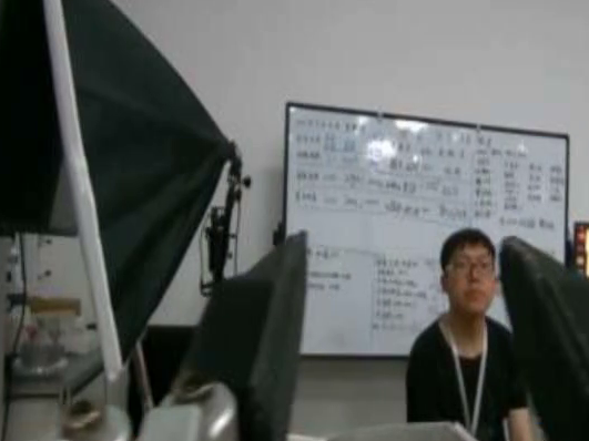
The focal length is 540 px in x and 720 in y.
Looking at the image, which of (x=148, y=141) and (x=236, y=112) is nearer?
(x=148, y=141)

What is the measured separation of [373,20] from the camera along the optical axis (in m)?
2.648

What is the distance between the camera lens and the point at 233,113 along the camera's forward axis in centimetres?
261.7

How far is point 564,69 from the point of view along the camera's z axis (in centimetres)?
264.3

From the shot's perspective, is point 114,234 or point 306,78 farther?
point 306,78

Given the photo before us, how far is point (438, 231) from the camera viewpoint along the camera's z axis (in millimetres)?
2526

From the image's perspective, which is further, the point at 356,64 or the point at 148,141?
the point at 356,64

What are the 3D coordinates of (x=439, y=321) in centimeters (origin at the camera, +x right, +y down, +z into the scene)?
(50.4, 26.4, 181.2)

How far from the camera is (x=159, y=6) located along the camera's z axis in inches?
103.59

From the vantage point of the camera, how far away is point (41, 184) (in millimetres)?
1237

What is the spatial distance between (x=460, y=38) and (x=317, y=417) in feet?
5.192

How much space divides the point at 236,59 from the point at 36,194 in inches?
60.58

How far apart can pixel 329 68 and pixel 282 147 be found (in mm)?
373

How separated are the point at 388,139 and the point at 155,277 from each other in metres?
1.527

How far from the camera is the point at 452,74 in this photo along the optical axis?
263.8 cm

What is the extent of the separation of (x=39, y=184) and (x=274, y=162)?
4.799ft

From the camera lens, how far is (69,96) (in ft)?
3.768

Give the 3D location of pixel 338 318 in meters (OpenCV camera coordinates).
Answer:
(0.210, 0.342, 2.480)

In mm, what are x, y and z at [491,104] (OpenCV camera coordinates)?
(995, -439, 2634)

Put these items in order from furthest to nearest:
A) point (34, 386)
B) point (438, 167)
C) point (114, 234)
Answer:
point (438, 167), point (34, 386), point (114, 234)

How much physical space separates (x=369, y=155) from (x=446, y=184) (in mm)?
388

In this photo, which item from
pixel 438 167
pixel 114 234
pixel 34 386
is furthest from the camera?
pixel 438 167

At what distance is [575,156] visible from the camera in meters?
2.625
